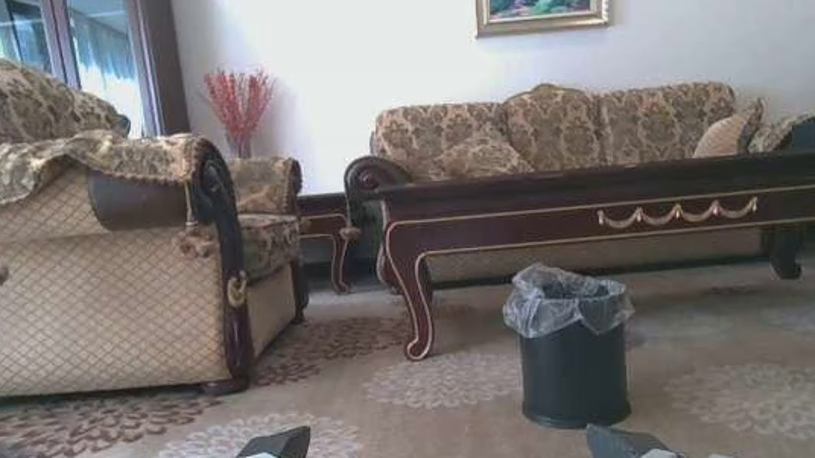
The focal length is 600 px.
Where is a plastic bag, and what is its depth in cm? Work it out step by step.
Pixel: (554, 306)
Opposite edges: (508, 300), (628, 300)
Apparent size = 628 - 508 = 120 px
Actual size ≈ 23.8 cm
Distance from the camera = focal length × actual size / apparent size = 600 × 23.8 / 120 = 119.0 cm
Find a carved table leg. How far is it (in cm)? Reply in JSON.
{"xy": [786, 239], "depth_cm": 241.6}
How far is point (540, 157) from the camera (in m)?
3.385
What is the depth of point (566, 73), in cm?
364.4
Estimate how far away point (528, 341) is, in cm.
122.4
